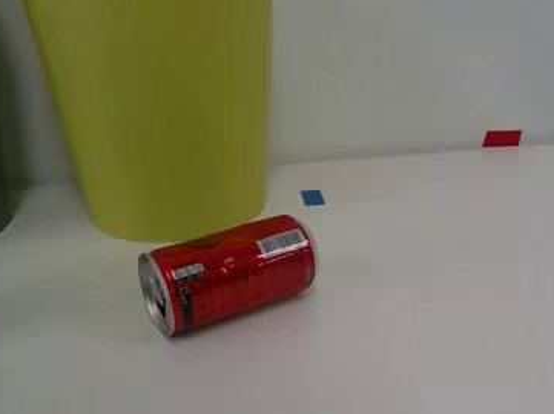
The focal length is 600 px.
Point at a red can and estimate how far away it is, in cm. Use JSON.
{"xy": [226, 272], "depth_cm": 35.8}
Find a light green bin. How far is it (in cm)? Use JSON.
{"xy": [149, 60], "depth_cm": 41.4}
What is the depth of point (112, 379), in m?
0.34
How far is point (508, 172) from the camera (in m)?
0.62
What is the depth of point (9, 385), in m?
0.33
